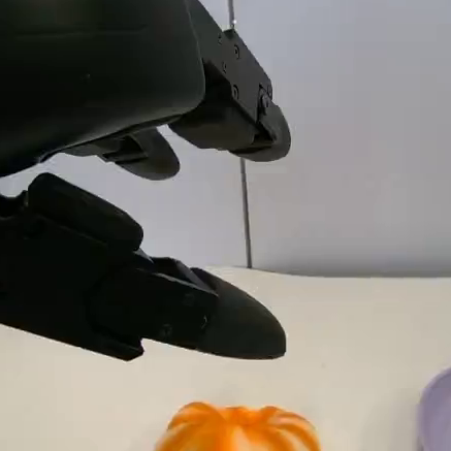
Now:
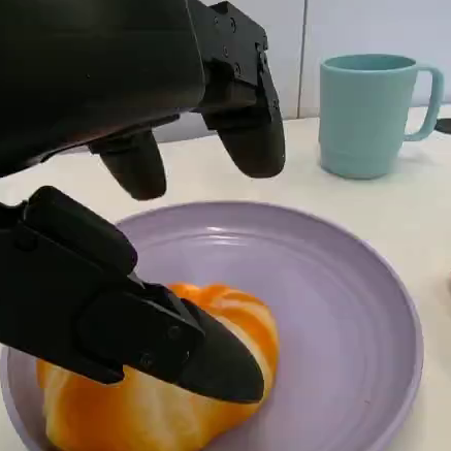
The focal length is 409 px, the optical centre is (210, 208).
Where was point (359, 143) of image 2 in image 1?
out of view
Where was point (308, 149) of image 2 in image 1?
out of view
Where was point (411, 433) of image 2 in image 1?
out of view
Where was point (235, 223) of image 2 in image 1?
out of view
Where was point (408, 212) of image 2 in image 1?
out of view
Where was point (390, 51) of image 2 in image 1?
out of view
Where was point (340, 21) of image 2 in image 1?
out of view
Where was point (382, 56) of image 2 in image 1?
out of view
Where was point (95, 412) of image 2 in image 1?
out of view
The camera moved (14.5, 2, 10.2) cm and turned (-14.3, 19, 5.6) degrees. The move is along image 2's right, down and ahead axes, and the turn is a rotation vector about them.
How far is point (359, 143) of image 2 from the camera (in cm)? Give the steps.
In image 1: out of view, so can't triangulate
Depth by eye ≈ 35.5 cm
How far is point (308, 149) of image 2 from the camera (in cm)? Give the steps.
In image 1: out of view, so can't triangulate
Depth by eye ≈ 44.3 cm
